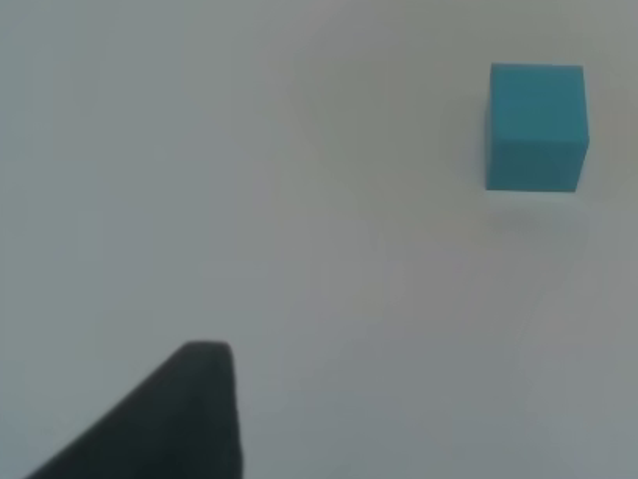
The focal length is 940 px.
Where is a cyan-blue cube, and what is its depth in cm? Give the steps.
Location: (537, 119)
Endpoints: (537, 64), (537, 191)
Size in the image = 191 - 64 = 127 px
True size ~ 5.3 cm
Depth = focal length * true size / size in the image = 940 * 5.3 / 127 = 39.2 cm
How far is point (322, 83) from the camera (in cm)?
43.4
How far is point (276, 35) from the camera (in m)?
0.451
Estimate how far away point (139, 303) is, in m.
0.362
